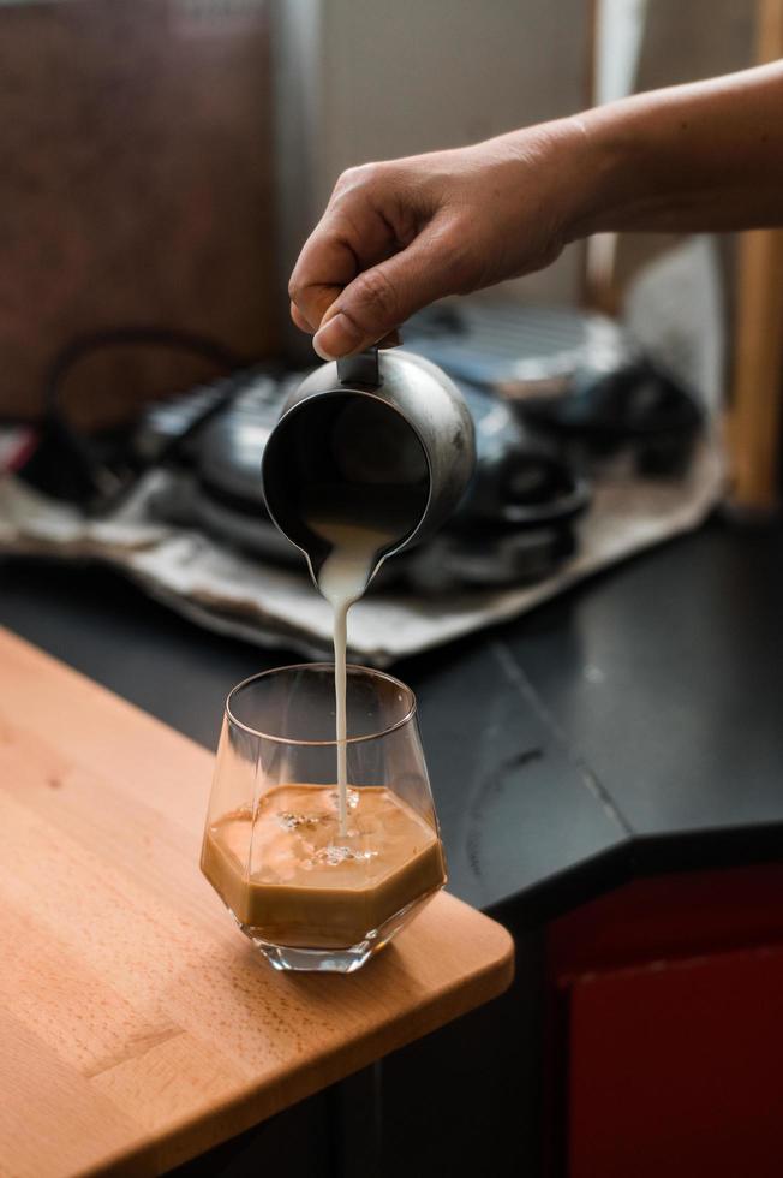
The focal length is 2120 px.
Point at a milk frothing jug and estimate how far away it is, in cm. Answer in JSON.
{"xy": [370, 451], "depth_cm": 73.5}
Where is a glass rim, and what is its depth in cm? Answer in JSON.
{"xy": [320, 667], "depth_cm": 71.1}
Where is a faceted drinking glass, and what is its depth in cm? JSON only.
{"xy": [302, 817], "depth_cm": 68.7}
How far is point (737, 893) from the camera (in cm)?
83.7
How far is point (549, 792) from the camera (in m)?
0.821
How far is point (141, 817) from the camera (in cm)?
78.3
